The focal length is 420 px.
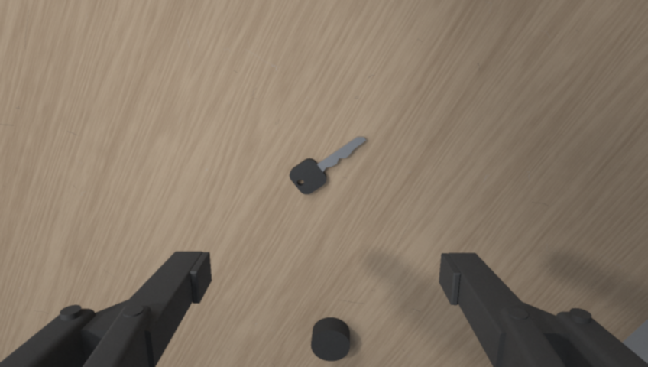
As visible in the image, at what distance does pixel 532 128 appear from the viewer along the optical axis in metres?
0.228

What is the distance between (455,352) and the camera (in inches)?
11.28

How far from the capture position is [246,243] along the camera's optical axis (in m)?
0.263

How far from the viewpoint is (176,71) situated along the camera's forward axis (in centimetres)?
22.7

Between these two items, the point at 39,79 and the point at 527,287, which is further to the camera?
the point at 527,287

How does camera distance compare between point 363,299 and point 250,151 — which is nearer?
point 250,151

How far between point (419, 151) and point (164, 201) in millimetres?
155

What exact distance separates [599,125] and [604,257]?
84 millimetres

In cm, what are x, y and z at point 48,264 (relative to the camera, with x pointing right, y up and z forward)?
(-18.2, -5.3, 27.7)

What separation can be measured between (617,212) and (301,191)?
18.4 cm

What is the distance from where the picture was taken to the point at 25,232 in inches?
10.59

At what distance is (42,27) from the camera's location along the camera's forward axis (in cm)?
22.2

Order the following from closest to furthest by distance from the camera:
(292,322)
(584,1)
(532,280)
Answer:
(584,1) < (532,280) < (292,322)

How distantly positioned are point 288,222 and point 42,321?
19.5 cm

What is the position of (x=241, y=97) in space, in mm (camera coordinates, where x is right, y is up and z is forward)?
(-45, 47, 230)

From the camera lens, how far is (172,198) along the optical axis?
255 mm

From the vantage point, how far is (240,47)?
220 millimetres
